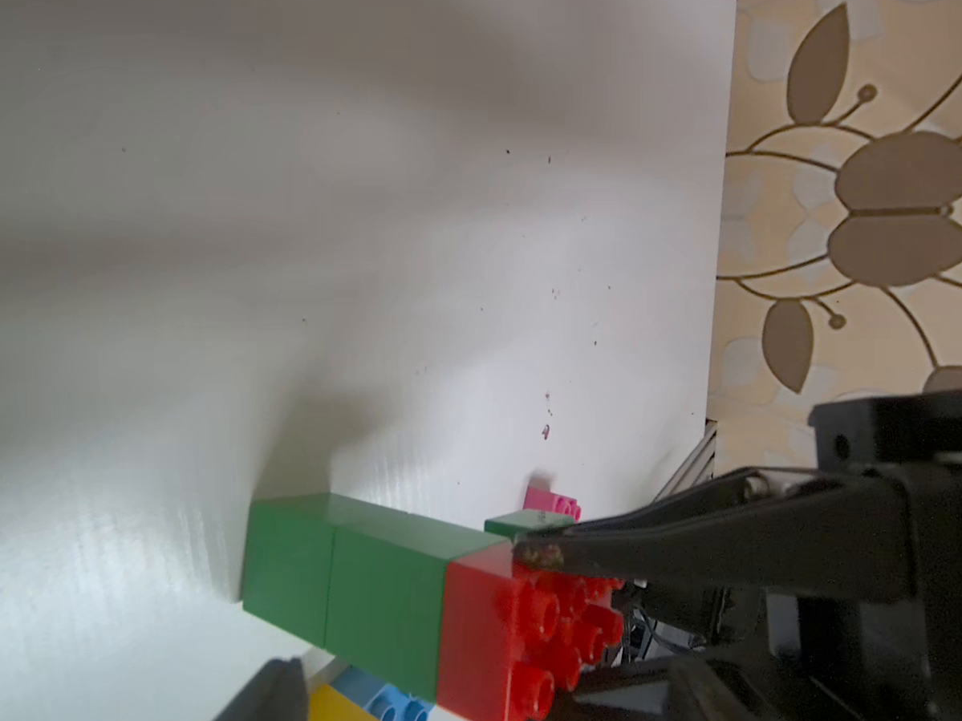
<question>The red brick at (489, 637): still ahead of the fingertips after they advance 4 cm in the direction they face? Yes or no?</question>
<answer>no</answer>
